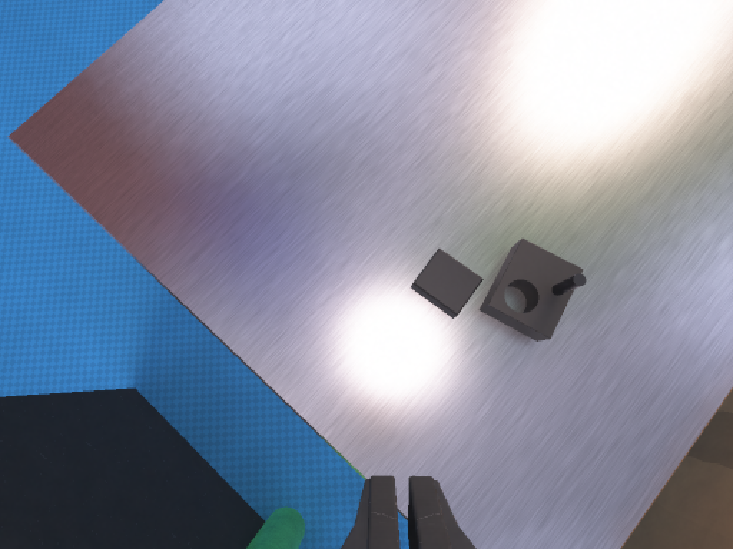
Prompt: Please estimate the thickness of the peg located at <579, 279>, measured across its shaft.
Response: About 0.9 cm.

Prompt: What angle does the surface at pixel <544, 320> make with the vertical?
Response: About 90 deg.

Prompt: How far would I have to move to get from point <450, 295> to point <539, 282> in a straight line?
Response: About 7.0 cm.

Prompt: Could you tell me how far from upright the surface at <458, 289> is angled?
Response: About 90 deg.

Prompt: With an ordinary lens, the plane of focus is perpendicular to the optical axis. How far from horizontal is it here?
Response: About 13 deg.

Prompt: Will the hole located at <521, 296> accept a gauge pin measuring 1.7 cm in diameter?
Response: Yes.

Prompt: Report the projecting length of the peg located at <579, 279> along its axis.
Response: About 3.9 cm.

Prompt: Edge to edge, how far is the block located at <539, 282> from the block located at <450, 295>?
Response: About 1.1 cm.

